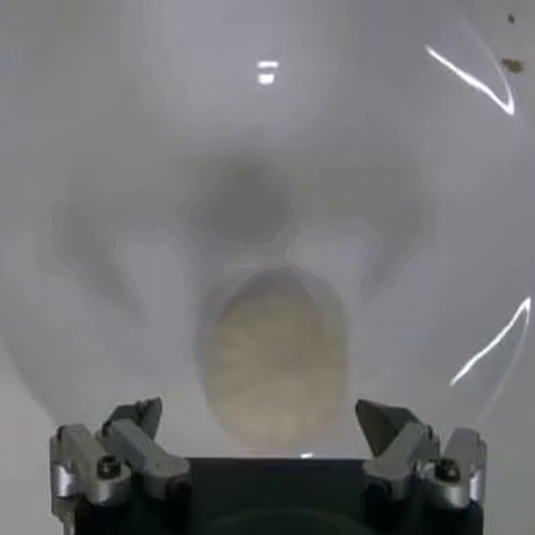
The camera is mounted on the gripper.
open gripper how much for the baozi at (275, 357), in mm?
The span of the baozi at (275, 357) from edge to edge is 84 mm.
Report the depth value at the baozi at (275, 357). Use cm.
The estimated depth of the baozi at (275, 357) from the camera is 29.4 cm.
